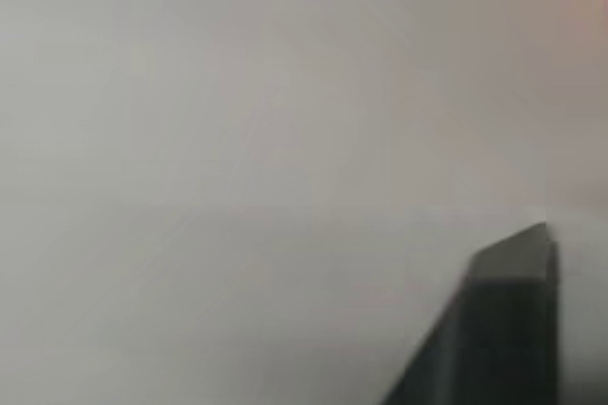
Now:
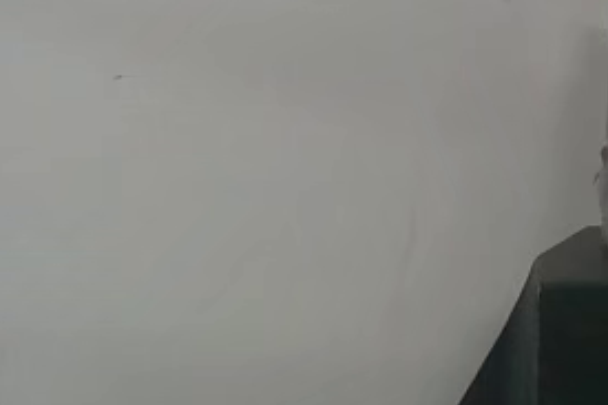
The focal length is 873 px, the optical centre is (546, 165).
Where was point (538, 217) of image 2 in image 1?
[476, 215]
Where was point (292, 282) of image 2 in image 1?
[223, 329]
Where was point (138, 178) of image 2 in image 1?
[47, 236]
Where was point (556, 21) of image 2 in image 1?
out of view
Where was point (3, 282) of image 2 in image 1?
out of view
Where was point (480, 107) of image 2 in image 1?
[402, 93]
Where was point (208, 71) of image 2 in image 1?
[106, 100]
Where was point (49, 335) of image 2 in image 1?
out of view
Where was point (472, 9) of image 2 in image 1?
out of view
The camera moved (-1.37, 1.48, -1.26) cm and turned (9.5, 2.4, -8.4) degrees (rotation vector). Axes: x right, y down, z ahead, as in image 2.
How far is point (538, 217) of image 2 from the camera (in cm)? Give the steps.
Match in image 1: (476, 215)
Lens distortion: small
With the camera's turn undone = (476, 215) rotated by (-9.5, -2.4, 8.4) degrees = (420, 349)
Disparity in y = 349 - 217 = 132 px
Pixels from centre = 349 - 165 = 184 px
Depth = (focal length * move down - pixels from centre * move ahead) / disparity = (873 * 1.48 - 184 * (-1.26)) / 132 = (1292.04 - (-231.84)) / 132 = 1523.88 / 132 = 11.5 cm
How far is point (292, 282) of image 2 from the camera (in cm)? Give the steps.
Match in image 1: (223, 329)
Lens distortion: small
With the camera's turn undone = (223, 329) rotated by (-9.5, -2.4, 8.4) degrees = (133, 433)
Disparity in x = 133 - 292 = -159 px
Pixels from centre = 133 - 546 = -413 px
Depth = (focal length * move right - pixels from centre * move ahead) / disparity = (873 * (-1.37) - (-413) * (-1.26)) / (-159) = (-1196.01 - 520.38) / (-159) = -1716.39 / (-159) = 10.8 cm
